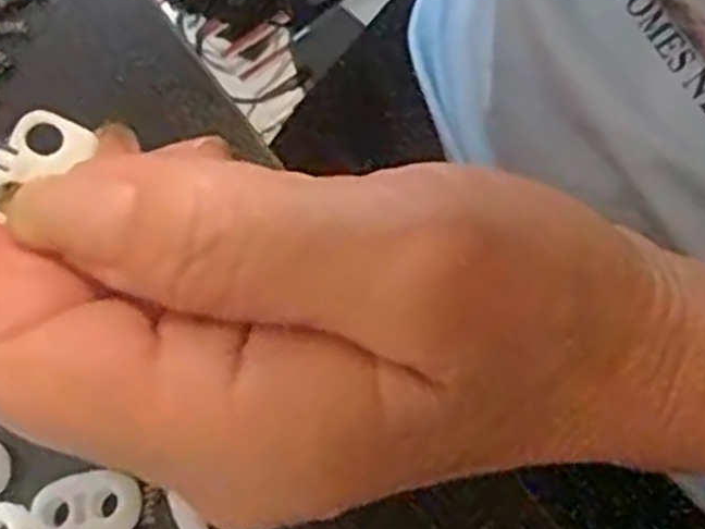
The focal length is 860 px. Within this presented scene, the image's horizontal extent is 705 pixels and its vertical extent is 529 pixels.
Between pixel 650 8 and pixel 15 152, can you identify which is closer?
pixel 15 152

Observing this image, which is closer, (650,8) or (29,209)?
(29,209)

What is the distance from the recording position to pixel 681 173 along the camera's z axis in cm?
23.7

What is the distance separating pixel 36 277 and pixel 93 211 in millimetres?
13

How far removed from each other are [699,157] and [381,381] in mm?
155

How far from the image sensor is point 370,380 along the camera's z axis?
11.8cm

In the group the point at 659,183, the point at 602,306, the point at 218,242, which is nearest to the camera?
the point at 218,242

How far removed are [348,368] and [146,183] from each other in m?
0.040

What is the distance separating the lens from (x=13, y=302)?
12.8 cm

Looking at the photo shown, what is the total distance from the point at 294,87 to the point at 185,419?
0.621 metres

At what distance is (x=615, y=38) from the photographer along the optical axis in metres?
0.259

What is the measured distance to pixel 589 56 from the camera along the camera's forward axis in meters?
0.263

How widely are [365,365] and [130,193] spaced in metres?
0.042

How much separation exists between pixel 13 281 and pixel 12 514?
0.080 metres

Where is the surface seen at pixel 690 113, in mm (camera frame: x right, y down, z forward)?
(96, -43, 237)

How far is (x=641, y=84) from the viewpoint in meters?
0.250

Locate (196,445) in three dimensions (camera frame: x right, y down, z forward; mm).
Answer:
(-21, 25, 120)

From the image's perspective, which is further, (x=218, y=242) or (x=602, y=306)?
(x=602, y=306)

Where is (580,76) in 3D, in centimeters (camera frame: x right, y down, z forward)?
(7.1, -5.9, 26.4)

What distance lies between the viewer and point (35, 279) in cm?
13.0

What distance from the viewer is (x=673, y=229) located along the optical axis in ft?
0.778

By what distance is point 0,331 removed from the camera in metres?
0.125

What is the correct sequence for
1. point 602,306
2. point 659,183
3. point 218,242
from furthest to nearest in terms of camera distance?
1. point 659,183
2. point 602,306
3. point 218,242
